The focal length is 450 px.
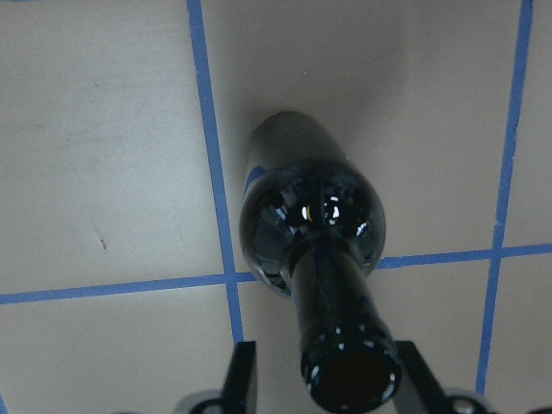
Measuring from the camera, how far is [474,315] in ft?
1.382

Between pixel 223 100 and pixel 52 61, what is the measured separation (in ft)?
0.410

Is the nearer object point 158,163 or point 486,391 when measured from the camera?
point 158,163

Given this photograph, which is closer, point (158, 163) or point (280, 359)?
point (158, 163)

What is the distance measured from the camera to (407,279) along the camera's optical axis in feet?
1.325

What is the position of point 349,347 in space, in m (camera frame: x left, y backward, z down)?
(-0.021, -0.130, 0.041)

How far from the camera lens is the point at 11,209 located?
14.47 inches

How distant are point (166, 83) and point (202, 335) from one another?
230 mm

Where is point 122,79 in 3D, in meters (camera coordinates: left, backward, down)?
(0.113, -0.331, -0.094)

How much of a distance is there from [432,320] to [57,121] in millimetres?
367

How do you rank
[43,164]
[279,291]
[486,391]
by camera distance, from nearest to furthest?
1. [279,291]
2. [43,164]
3. [486,391]

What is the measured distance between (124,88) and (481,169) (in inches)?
11.44

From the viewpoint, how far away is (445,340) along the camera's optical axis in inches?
16.97

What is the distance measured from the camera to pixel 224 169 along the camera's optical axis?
360mm

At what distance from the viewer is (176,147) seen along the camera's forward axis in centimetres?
35.2

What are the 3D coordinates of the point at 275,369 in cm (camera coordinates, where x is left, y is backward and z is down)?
(0.1, -43.8, 15.9)

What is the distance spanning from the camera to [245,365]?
138mm

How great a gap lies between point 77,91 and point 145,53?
59 mm

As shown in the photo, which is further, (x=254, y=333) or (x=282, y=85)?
(x=254, y=333)

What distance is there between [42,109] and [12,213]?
9.3 cm

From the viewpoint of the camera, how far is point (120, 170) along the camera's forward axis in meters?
0.358

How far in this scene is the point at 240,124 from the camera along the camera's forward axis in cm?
34.6

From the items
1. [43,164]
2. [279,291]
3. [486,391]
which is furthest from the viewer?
[486,391]
